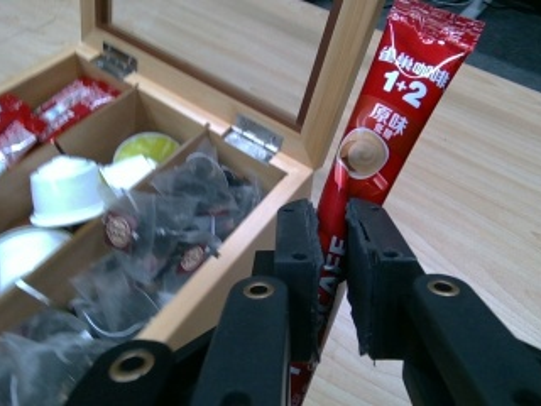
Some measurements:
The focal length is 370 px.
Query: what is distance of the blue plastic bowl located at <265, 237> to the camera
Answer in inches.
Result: not in the image
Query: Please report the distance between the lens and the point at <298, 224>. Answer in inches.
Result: about 4 in
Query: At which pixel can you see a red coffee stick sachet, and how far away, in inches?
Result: <396, 119>, 4 in
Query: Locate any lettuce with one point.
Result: lettuce not visible
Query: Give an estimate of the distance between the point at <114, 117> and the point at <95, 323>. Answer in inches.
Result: about 6 in
